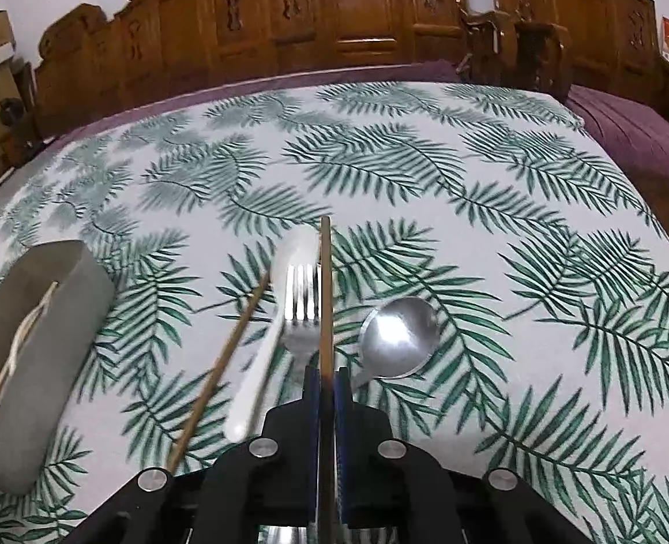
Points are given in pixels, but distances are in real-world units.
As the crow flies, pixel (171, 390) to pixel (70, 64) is 1936 millimeters.
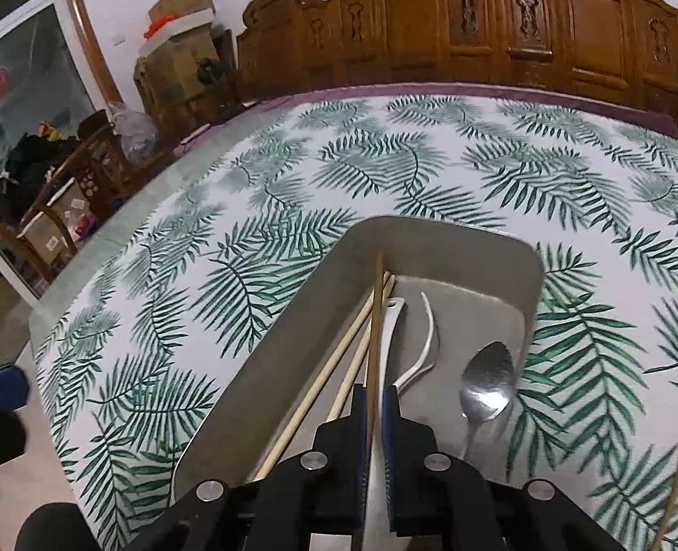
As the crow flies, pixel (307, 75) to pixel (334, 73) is 166 millimeters.
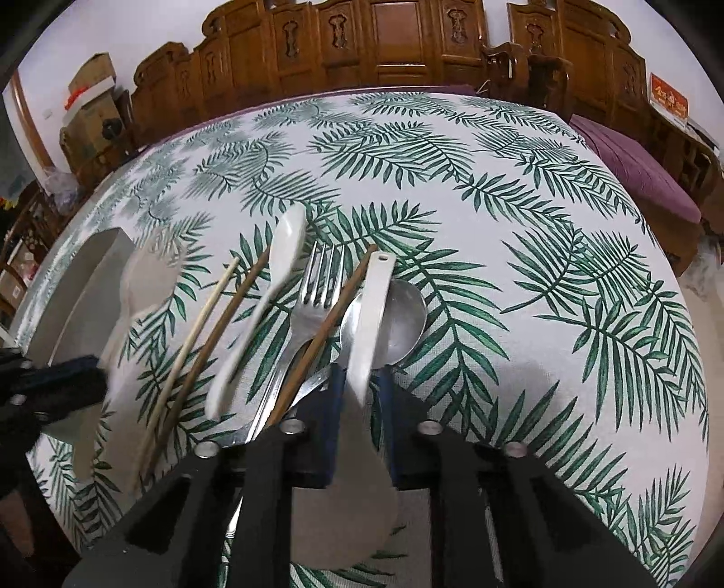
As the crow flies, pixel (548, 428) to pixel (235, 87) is 1596 millimeters.
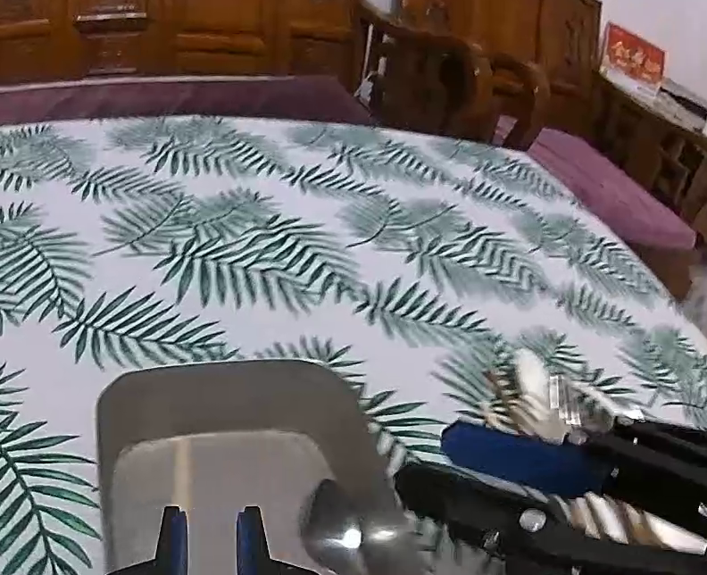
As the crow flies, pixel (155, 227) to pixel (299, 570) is 388 millimeters.
